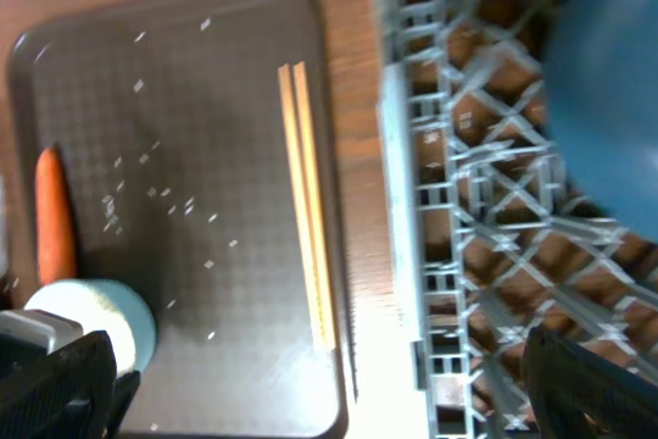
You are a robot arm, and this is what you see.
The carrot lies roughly 36.9 cm from the fingertips.
